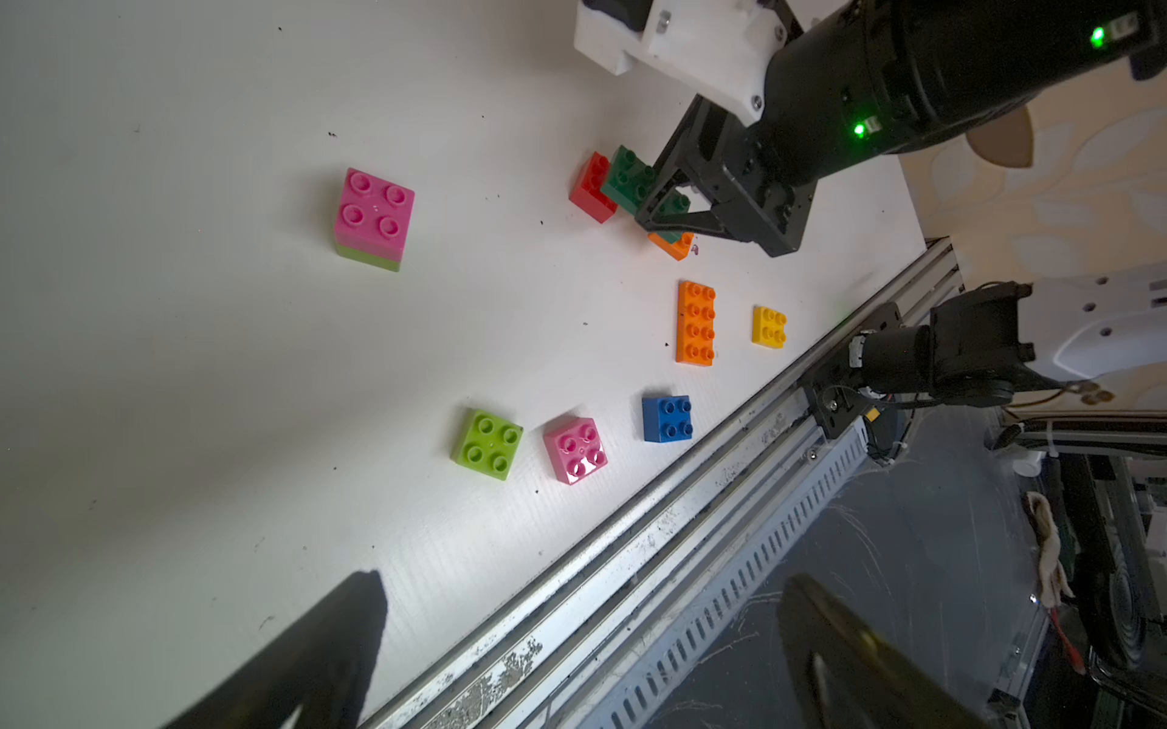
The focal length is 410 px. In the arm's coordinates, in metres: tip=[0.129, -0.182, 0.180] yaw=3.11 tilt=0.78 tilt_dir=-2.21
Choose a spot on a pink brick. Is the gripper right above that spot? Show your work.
Pink brick: pixel (577, 454)
Where the gripper would land: (440, 494)
Error right in the image ≈ 0.082 m
Error up in the image ≈ 0.020 m
Image right, in the arm's axes = (cos(yaw), sin(yaw)) = (cos(3.11), sin(3.11)) = (-1.000, 0.032)
Image up, in the arm's axes = (-sin(yaw), cos(yaw)) = (-0.032, -1.000)
Move = error right * image right + error up * image up = 0.082 * (-1.000, 0.032) + 0.020 * (-0.032, -1.000) = (-0.083, -0.017) m
Target = tip + move = (0.129, -0.182) + (-0.083, -0.017) = (0.046, -0.199) m
Distance to move = sqrt((-0.083)^2 + (-0.017)^2) = 0.085 m
Lined up (within 0.02 m)? 0.085 >= 0.02, so no
